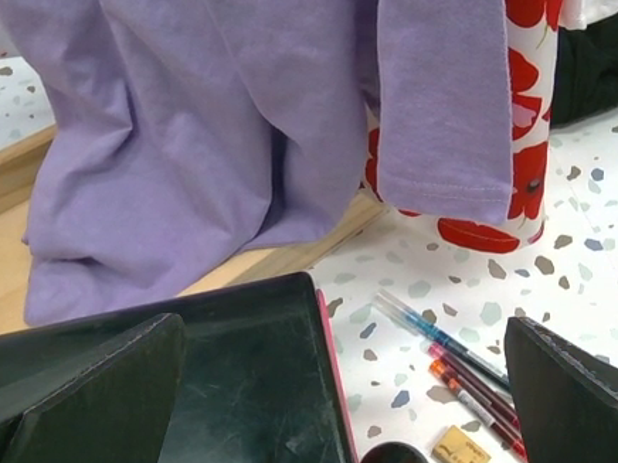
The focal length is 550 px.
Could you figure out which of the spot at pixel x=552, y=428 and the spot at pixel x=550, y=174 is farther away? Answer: the spot at pixel x=550, y=174
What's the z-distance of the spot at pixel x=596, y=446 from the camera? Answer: 9 cm
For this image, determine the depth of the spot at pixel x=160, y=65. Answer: 35 cm
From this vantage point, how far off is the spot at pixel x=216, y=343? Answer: 22 cm
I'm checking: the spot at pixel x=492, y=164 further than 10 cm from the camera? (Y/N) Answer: Y
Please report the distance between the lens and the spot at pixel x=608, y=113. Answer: 52 cm
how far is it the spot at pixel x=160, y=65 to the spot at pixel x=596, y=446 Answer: 33 cm
